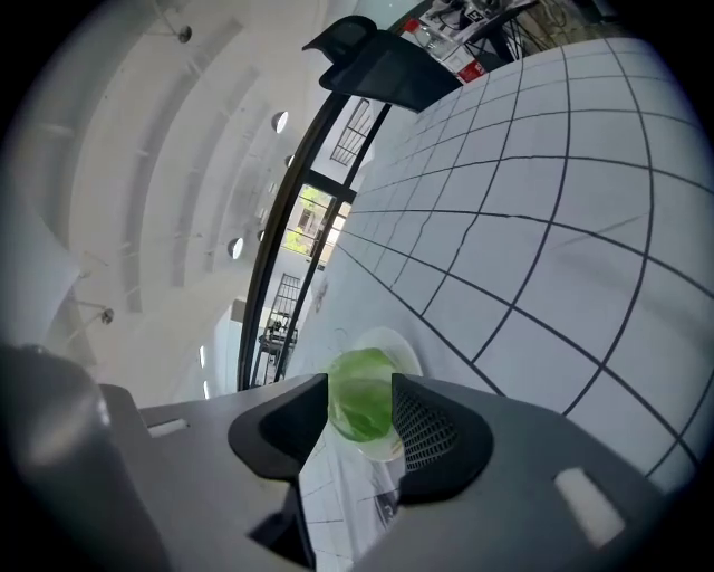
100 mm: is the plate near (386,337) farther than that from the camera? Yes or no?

Yes

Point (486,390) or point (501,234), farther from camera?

point (501,234)

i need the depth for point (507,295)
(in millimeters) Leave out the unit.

97

